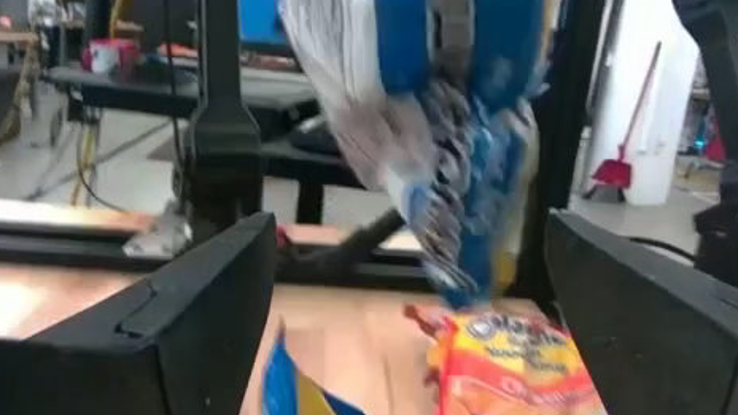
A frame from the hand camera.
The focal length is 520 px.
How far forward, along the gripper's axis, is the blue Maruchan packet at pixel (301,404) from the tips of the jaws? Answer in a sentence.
Projected onto the approach axis, the distance from the fingertips to the blue Maruchan packet at pixel (301,404) comes to 0.030 m.

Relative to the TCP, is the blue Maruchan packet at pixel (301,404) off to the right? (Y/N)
N

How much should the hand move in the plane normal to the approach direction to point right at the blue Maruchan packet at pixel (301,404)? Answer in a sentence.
The in-plane displacement from the gripper axis to the blue Maruchan packet at pixel (301,404) amounts to 0.031 m left and 0.080 m down.

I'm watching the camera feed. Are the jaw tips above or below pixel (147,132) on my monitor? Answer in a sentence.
The jaw tips appear below pixel (147,132) in the camera image.

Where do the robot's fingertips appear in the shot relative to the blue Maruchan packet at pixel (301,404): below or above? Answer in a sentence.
The robot's fingertips appear above the blue Maruchan packet at pixel (301,404) in the shot.

